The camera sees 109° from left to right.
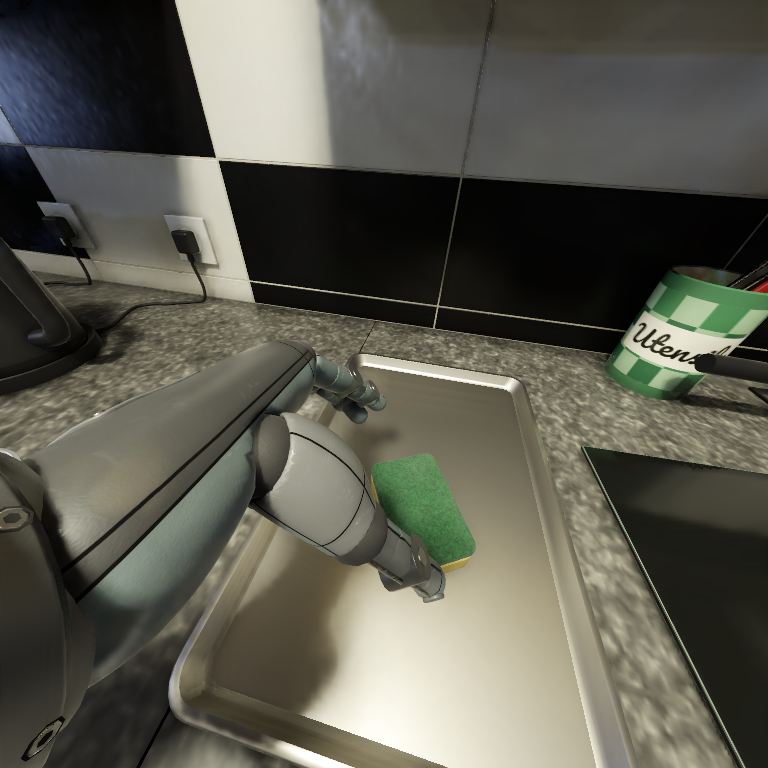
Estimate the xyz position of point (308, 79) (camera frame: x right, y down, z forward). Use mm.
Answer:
(-102, -413, 370)

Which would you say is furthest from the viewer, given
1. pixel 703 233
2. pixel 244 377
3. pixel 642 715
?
pixel 703 233

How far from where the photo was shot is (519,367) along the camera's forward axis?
467 millimetres

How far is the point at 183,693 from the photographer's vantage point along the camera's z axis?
0.523 ft

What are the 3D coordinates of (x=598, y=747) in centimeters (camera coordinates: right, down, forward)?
(12.6, 21.3, 16.0)

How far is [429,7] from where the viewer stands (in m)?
0.313

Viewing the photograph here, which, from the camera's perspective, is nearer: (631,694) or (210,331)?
(631,694)

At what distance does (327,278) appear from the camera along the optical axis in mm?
538

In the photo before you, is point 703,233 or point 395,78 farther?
point 703,233

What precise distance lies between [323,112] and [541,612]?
0.624 metres

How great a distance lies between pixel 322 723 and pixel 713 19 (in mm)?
698

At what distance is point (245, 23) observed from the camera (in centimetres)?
35.1

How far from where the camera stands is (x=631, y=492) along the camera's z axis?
28.6cm

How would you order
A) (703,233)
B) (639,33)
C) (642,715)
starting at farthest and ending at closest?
(703,233) > (639,33) > (642,715)

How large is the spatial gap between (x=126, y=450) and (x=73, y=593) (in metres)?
0.023

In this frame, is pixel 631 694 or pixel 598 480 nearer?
pixel 631 694

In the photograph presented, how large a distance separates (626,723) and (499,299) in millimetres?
489

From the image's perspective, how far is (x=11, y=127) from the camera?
1.606ft

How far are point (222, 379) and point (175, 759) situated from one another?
9.08 inches

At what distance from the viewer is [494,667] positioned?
0.185 m

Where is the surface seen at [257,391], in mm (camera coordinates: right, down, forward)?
(-41, 2, 88)

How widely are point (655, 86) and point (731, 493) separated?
463mm

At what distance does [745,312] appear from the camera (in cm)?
32.6
